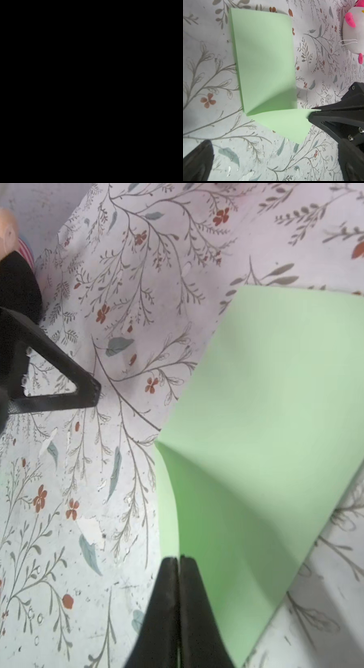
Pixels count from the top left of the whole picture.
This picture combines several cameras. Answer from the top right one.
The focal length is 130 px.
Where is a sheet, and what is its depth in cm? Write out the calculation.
Pixel: (266, 58)
Edge pixels: (250, 10), (291, 140)
Span in pixels = √((291 − 250)² + (140 − 10)²) = 136 px
True span ≈ 18.1 cm
Depth = focal length × true span / span in pixels = 130 × 18.1 / 136 = 17.3 cm
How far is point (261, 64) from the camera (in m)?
0.159
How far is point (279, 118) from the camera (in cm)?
16.6
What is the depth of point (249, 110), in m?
0.148
